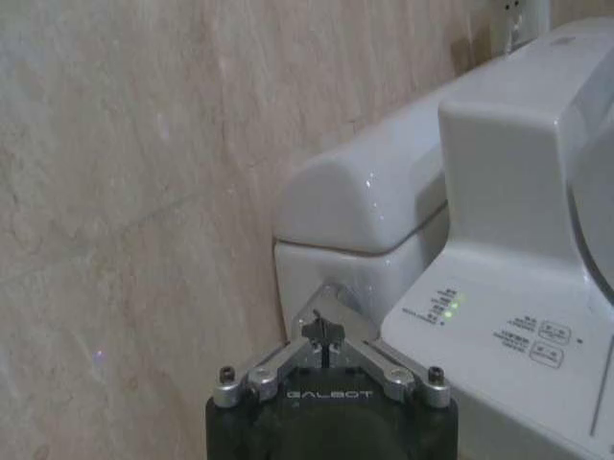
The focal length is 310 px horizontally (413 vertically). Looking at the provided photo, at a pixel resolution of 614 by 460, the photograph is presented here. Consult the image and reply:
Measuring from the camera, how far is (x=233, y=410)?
12.4 cm

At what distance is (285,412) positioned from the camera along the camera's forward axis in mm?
125

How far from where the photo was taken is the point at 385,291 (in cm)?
31.7

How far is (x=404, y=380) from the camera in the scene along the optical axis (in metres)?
0.130

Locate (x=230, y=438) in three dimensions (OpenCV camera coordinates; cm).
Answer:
(-3.0, 5.5, 11.3)

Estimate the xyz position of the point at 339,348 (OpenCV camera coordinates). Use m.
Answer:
(0.013, 0.044, 0.162)

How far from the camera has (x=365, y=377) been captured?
14.5 cm

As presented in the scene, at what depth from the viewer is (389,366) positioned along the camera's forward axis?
139 millimetres

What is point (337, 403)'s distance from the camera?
0.425 ft

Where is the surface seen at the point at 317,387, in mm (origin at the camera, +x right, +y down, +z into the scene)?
(2, 51, 139)

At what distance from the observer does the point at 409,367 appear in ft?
0.456

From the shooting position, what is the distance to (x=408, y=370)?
0.137 meters
